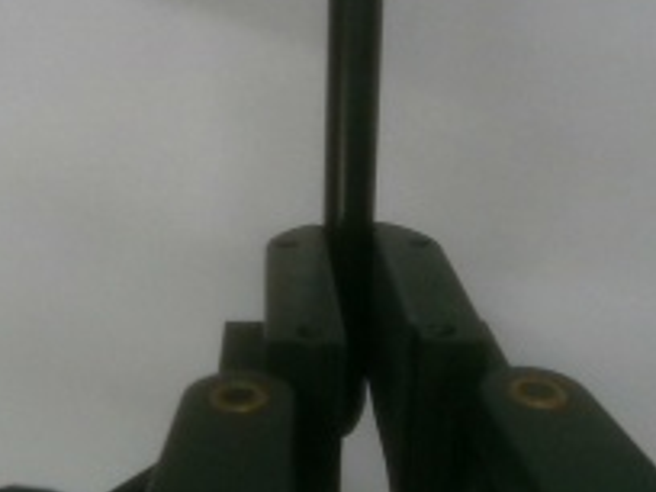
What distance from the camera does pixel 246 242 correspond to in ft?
0.507

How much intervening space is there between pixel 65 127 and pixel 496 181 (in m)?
0.097

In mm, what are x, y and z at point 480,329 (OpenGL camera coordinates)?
(17, -9, -78)

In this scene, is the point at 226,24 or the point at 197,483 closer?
the point at 197,483

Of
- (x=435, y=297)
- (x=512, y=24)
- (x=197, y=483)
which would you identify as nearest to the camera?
(x=197, y=483)

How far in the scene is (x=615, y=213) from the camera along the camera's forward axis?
0.145 metres

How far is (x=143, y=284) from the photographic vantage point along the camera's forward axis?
158 mm

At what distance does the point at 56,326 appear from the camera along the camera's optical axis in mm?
161

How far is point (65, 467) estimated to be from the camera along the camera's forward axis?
163 millimetres

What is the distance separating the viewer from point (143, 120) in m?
0.155

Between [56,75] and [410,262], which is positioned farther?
[56,75]

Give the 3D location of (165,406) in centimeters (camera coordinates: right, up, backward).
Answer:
(-3.7, -3.7, -15.9)

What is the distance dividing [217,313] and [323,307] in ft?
0.257

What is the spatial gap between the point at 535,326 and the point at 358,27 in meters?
0.088

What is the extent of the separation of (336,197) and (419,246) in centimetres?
1.5

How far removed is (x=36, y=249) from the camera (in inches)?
6.32

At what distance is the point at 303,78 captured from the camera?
0.151 m

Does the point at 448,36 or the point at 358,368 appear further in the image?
the point at 448,36

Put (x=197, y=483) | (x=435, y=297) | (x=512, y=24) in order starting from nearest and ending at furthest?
(x=197, y=483) → (x=435, y=297) → (x=512, y=24)

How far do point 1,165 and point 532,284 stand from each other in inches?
4.84

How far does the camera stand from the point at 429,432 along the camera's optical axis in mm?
77

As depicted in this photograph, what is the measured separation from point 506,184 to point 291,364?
8.6 cm

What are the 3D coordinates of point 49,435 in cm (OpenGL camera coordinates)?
(-6.6, -4.5, -16.3)
